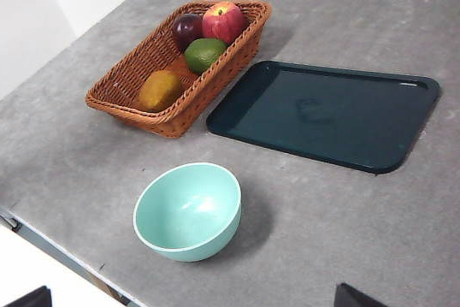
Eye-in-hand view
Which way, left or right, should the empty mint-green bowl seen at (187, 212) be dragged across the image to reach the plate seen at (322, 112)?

Right

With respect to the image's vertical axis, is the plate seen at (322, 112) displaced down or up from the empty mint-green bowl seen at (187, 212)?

Up

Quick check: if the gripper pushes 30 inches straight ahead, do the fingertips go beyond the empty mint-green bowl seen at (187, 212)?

Yes

